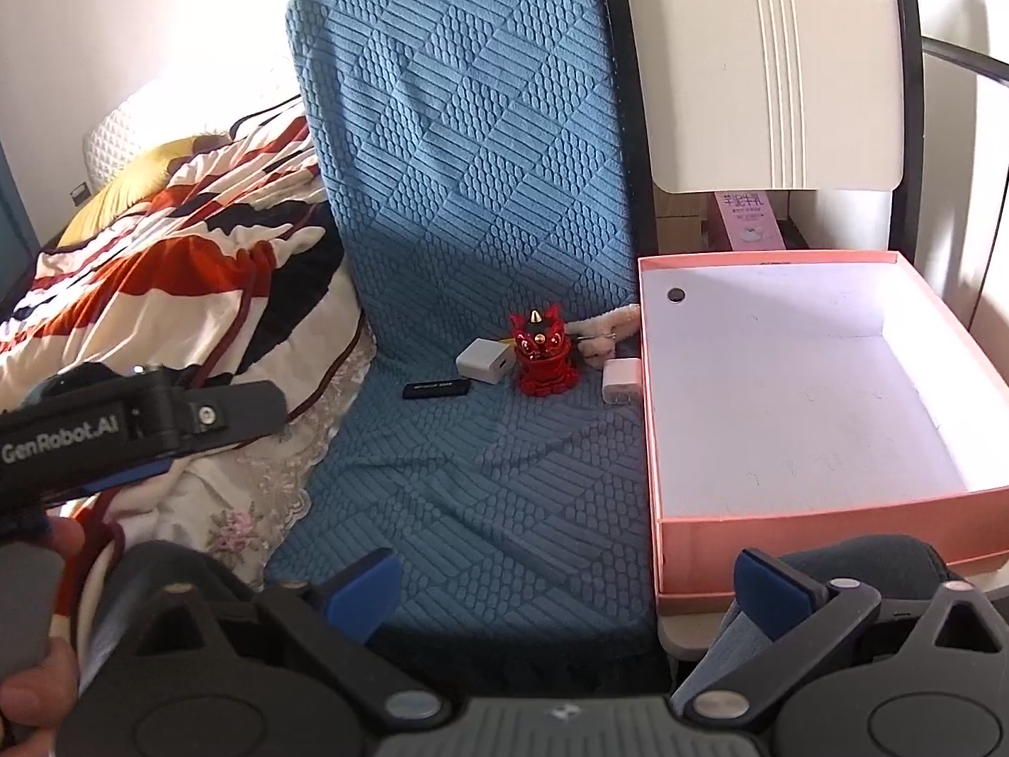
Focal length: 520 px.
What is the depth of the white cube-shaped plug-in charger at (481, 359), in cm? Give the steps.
Real span ≈ 6.5 cm
Edges: (460, 354), (512, 367)
Span in pixels = √((512 - 460)² + (367 - 354)²) = 54 px
Distance = focal length × real span / span in pixels = 520 × 6.5 / 54 = 62.6 cm
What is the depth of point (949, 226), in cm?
52.4
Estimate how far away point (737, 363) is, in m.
0.533
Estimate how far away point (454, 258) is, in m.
0.577
